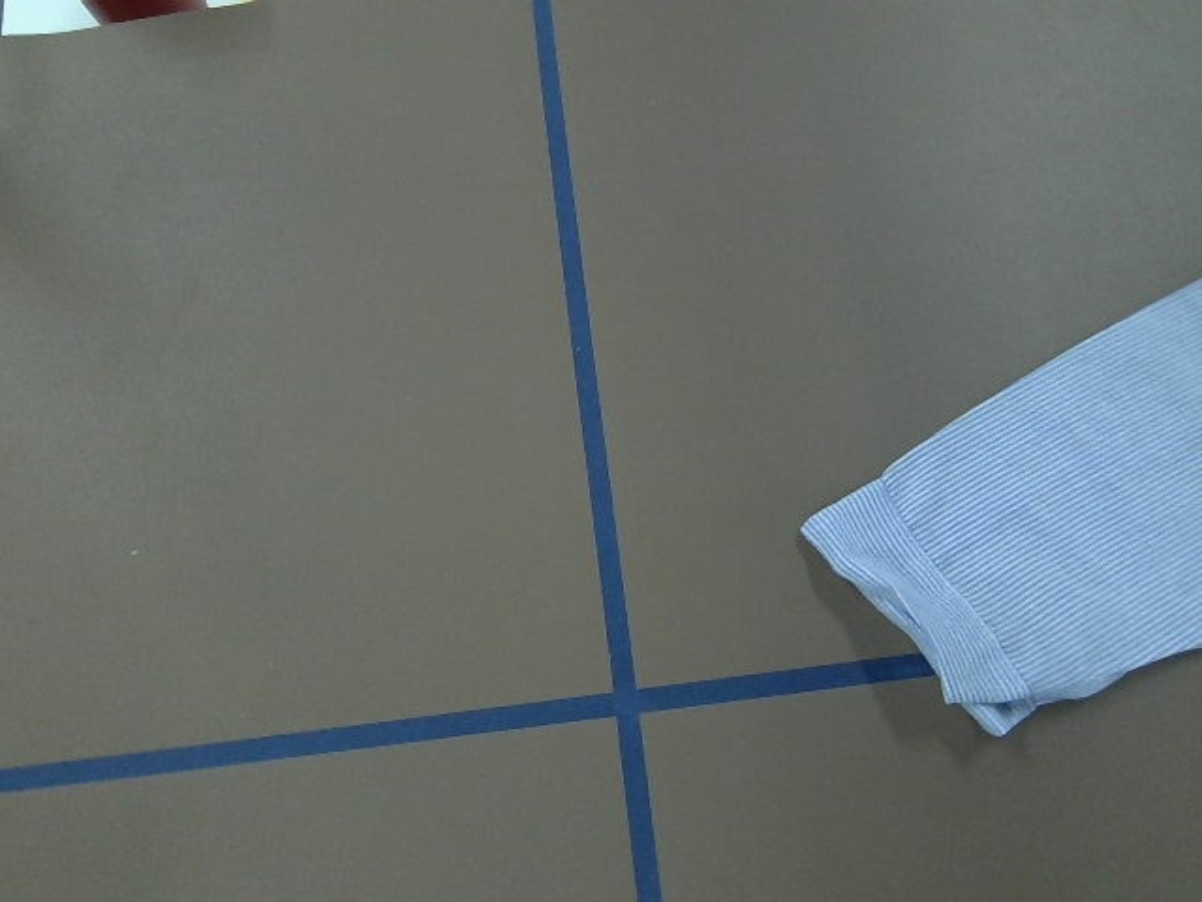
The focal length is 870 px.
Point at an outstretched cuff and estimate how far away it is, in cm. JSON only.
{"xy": [940, 602], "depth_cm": 36.8}
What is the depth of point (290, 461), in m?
0.414
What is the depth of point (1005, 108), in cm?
44.4
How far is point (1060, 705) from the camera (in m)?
0.367
